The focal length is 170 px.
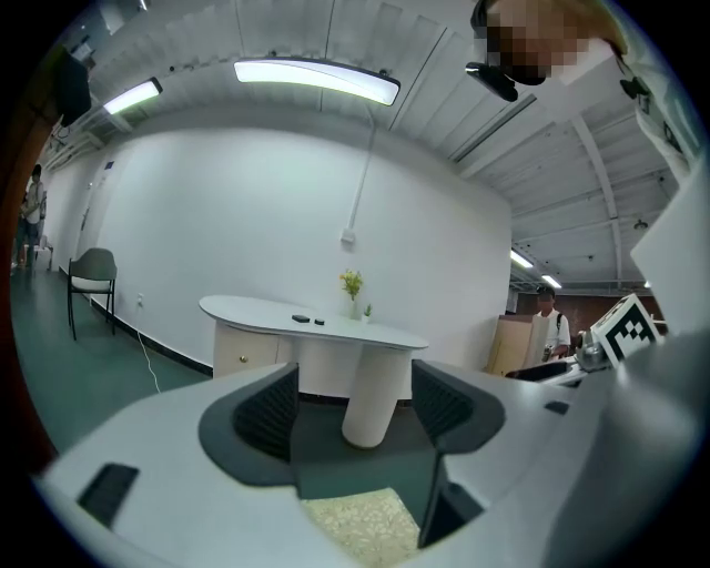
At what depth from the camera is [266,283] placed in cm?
106.1

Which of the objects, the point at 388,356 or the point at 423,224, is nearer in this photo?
the point at 388,356

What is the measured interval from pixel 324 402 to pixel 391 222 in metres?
1.50

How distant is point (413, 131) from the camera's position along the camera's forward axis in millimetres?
1197

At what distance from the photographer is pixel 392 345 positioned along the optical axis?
2.427 feet

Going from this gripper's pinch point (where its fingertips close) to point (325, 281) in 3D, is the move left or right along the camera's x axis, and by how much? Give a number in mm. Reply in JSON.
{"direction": "left", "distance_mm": 222}

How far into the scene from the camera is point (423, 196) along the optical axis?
1282 millimetres

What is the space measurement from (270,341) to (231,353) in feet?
0.56

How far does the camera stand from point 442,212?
1316mm

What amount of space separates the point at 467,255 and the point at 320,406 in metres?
1.80

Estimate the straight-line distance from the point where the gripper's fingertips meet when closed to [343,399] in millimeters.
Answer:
1390

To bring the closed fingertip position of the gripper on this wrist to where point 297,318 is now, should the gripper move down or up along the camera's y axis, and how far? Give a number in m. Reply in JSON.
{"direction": "down", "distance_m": 0.107}

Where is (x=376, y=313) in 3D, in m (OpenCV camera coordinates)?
(0.145, 0.218, 1.202)

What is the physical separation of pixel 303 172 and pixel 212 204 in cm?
73.8

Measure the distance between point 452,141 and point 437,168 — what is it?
0.31 metres

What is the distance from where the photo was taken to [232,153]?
96.7cm

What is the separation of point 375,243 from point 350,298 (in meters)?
0.45

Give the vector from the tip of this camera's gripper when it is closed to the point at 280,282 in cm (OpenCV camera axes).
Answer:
(-52.9, -6.2, 96.9)

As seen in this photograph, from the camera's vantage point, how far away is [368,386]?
0.83 metres

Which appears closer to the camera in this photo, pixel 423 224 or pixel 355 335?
pixel 355 335

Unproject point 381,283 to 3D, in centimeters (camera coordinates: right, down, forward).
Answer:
(17.7, -0.1, 120.9)

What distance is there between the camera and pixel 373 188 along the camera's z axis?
1.20 m

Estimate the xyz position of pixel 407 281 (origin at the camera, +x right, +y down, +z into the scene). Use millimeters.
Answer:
(389, -18, 1247)

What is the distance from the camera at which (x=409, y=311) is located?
4.100 feet

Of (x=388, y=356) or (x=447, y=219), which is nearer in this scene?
(x=388, y=356)
